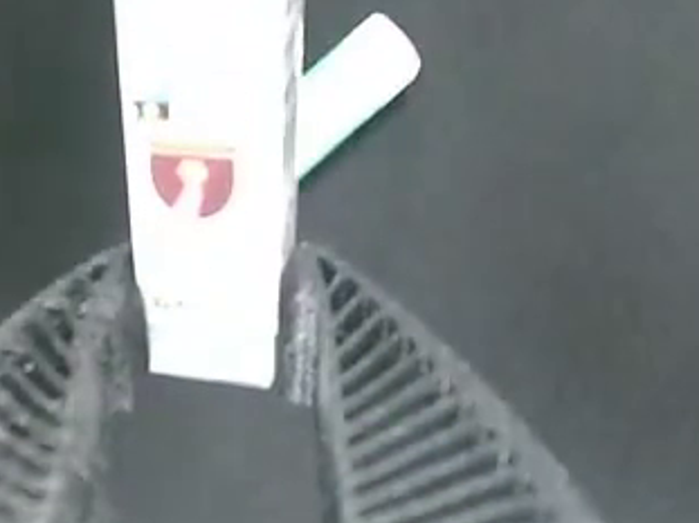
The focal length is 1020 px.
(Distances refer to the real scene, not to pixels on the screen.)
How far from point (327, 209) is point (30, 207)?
82 mm

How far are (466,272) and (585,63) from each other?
0.070 m

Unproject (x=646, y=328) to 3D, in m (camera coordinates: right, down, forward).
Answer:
(0.086, 0.019, 0.311)

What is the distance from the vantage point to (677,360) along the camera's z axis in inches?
12.36

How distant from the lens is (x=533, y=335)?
305 millimetres

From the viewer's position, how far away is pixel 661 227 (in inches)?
12.18

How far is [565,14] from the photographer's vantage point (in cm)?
29.7

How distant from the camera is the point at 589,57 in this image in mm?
300

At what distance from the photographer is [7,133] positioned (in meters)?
0.269

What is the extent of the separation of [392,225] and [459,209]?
2.0cm

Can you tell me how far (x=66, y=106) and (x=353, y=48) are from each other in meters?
0.081

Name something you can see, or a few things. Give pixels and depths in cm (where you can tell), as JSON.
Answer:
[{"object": "white stick", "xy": [351, 88], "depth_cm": 28.0}, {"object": "white box", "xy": [210, 23]}]

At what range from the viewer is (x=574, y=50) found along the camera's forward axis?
0.980 feet

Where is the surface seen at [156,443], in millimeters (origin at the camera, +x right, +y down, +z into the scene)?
(-53, 50, 286)

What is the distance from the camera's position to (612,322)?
1.014ft
